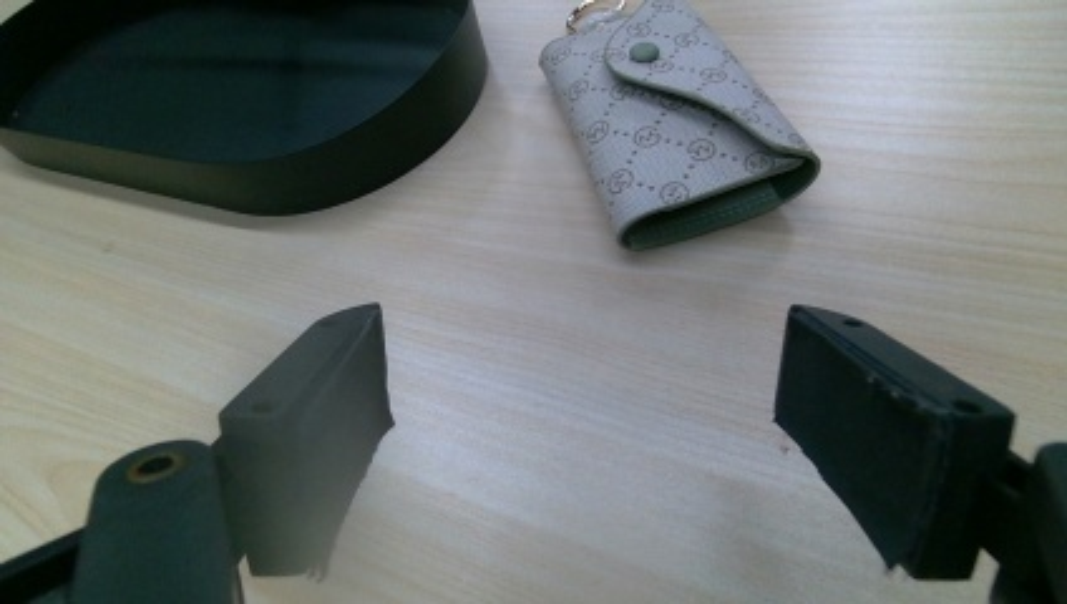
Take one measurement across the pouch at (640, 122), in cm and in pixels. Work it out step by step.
Real size ≈ 5.9 cm
Opposite edges: (580, 150), (745, 75)
Apparent size = √((745 − 580)² + (150 − 75)²) = 181 px
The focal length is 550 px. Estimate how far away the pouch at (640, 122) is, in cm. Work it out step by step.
Distance = focal length × real size ÷ apparent size = 550 × 5.9 ÷ 181 = 17.9 cm
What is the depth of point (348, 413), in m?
0.08
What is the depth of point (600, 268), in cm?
17.9
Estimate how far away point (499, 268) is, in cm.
18.7
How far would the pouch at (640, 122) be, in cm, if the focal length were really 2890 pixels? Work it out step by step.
Distance = focal length × real size ÷ apparent size = 2890 × 5.9 ÷ 181 = 94.2 cm
